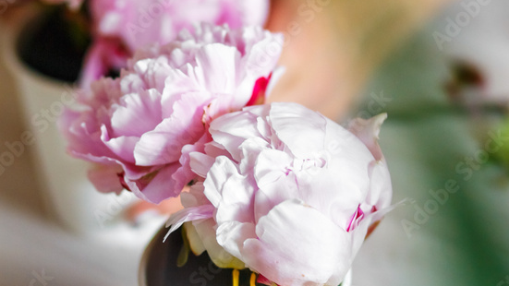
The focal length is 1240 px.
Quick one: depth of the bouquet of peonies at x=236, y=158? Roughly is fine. 0.48 metres.
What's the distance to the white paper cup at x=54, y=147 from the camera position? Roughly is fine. 0.66 metres.
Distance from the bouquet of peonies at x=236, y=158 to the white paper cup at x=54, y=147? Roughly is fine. 0.20 metres.
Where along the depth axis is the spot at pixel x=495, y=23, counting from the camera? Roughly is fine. 0.83 metres.
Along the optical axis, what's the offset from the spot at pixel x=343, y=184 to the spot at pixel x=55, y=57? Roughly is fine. 0.19 metres.
